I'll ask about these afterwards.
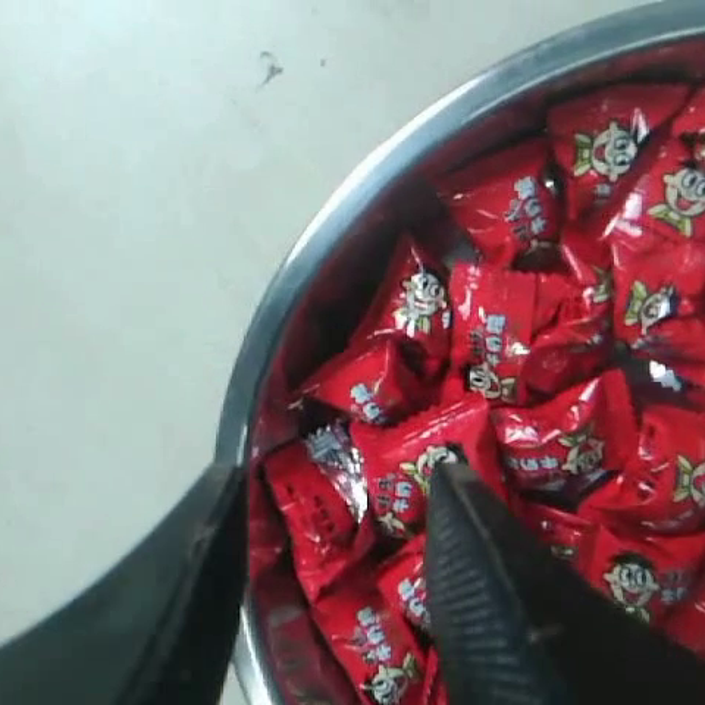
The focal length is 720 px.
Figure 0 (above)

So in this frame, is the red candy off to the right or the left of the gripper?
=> Right.
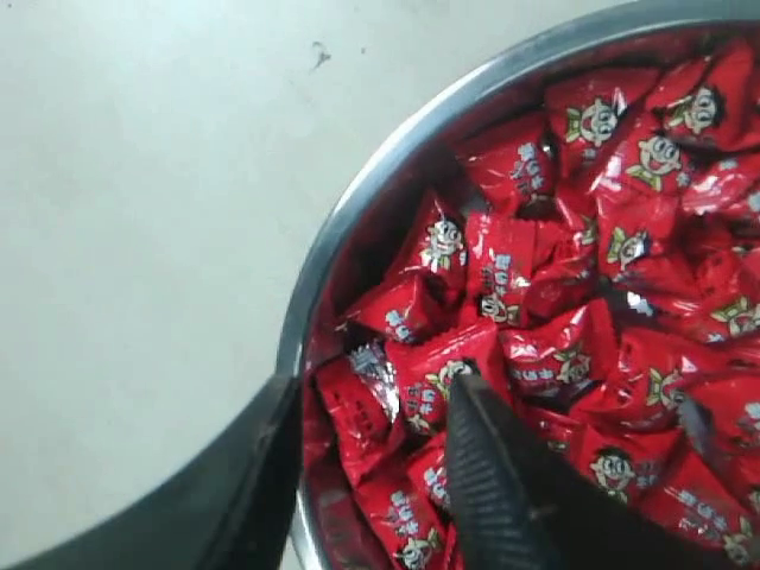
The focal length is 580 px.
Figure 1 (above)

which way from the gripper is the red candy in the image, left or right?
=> Right.
